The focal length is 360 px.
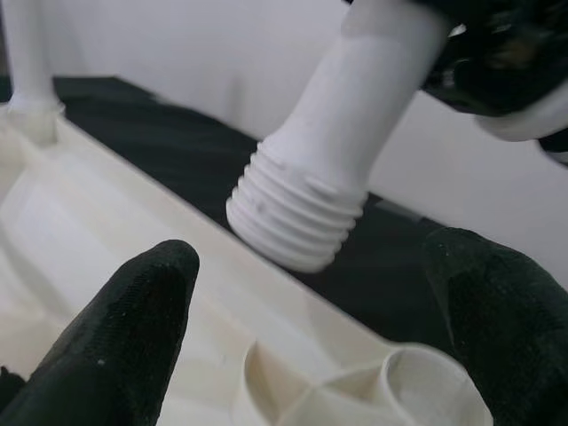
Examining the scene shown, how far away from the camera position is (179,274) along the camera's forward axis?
0.270 feet

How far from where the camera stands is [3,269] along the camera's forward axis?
24.8 centimetres

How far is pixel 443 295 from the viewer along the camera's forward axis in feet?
0.285

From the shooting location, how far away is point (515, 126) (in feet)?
0.417

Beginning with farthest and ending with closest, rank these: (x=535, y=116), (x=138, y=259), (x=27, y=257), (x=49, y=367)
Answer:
(x=27, y=257), (x=535, y=116), (x=138, y=259), (x=49, y=367)

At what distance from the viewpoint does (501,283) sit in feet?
0.229

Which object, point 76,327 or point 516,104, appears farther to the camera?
point 516,104

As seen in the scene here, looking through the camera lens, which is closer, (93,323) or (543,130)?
(93,323)

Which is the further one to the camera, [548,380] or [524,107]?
[524,107]

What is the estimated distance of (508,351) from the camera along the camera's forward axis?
2.56 inches

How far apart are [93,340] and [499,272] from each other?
0.252 feet

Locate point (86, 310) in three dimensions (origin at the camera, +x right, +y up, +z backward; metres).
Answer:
(-0.037, -0.018, -0.067)

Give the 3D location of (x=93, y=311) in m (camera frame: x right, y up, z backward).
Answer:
(-0.035, -0.018, -0.066)

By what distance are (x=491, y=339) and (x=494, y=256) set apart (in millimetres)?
17

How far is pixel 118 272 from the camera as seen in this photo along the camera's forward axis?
0.254ft

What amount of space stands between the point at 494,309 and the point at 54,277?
272mm

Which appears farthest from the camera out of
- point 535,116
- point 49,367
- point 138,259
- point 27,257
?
point 27,257

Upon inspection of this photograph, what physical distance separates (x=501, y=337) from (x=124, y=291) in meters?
0.072

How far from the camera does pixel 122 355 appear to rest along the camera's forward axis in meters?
0.062

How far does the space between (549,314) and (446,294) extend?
2.5 centimetres

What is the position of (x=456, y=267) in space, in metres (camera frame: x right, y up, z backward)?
(0.038, -0.013, -0.082)

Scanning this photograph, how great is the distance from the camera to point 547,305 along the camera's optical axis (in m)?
0.062
